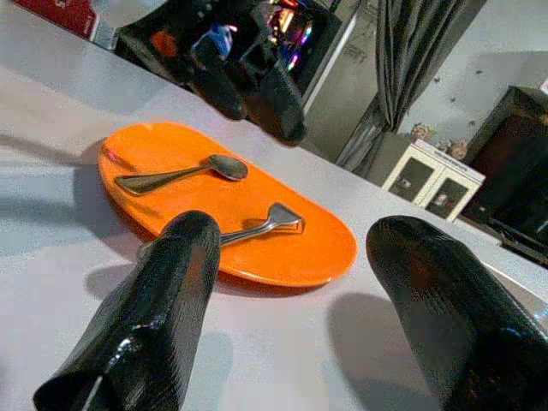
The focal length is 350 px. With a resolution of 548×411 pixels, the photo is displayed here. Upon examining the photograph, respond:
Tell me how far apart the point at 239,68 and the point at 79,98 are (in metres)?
0.277

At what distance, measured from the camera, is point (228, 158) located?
14.80 inches

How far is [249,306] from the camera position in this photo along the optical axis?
7.75 inches

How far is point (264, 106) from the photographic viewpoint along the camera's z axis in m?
0.180

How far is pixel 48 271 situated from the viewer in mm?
150

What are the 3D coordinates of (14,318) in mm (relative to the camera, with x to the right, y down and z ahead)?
(-92, 43, 124)

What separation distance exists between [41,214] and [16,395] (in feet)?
0.333

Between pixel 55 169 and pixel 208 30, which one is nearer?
pixel 208 30

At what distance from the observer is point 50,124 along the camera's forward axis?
27.6cm

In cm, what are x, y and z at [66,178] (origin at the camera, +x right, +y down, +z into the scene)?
(-12.8, -1.4, 21.7)

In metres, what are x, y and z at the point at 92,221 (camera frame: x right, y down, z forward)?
(-0.101, 0.012, 0.194)

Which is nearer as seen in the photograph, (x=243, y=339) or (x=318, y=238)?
(x=243, y=339)

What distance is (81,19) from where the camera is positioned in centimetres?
71.9

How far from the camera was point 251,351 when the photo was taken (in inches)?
6.59

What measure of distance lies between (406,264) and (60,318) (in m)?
0.128

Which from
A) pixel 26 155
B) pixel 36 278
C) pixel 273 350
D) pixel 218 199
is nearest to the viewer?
pixel 36 278

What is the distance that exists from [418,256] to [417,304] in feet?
0.036

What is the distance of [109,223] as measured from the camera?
0.655 feet

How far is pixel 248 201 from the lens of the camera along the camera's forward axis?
0.325 meters

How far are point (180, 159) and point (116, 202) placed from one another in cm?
12.0

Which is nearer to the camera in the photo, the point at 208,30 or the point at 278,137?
the point at 208,30

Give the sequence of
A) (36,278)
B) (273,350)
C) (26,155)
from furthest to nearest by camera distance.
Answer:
(26,155), (273,350), (36,278)

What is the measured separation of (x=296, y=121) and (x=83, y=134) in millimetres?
198
